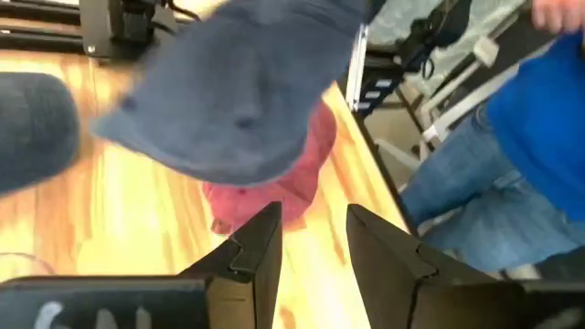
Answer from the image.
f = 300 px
Please say if the fabric at <236, 202> is on the left or right of the tool.

Left

With 30 centimeters more along my pointing direction, would I still be short of the fabric at <236, 202>? Return a boolean.

False

left or right of the jaws: the hat at <39, 122>

Left

